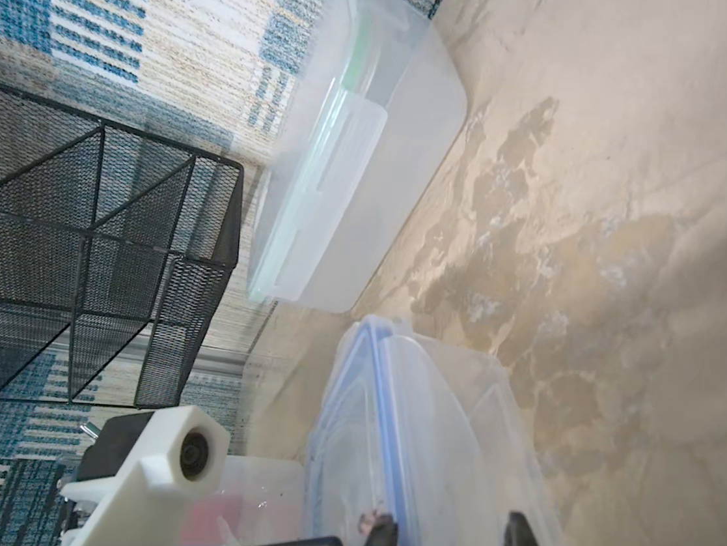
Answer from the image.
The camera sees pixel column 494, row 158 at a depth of 0.21 m.
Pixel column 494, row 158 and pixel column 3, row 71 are 0.44 m apart.
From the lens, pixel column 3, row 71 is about 0.45 m away.
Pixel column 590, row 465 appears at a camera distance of 0.12 m.
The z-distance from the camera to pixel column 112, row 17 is 0.41 m.
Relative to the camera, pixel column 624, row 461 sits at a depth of 0.11 m.
